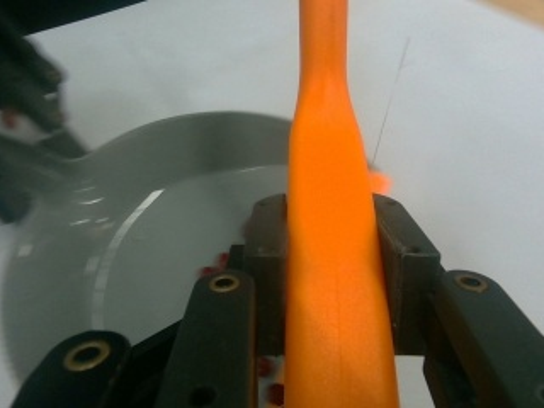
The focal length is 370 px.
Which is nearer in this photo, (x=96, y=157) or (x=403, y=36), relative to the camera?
(x=96, y=157)

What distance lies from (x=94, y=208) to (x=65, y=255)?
0.032 m

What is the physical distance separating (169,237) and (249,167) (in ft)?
0.211

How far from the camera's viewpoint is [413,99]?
257mm

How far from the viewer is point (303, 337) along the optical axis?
74 millimetres

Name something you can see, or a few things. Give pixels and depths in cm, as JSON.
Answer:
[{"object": "orange spatula", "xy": [332, 221], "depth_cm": 9.0}]

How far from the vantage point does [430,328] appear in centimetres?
7.4

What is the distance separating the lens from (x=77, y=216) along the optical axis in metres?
0.219

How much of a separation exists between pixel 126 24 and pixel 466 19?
12.17 inches

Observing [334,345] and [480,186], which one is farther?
[480,186]

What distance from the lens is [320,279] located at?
0.081 metres

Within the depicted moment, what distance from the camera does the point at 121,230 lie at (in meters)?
0.211

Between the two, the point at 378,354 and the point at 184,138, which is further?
the point at 184,138

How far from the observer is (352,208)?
9.2 cm

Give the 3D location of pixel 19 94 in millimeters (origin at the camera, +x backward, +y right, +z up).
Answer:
(-209, -138, 60)

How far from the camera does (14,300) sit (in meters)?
0.191

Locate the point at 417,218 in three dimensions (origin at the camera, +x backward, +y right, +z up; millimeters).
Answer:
(-197, 79, -8)

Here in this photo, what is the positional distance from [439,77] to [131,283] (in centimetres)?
25.1
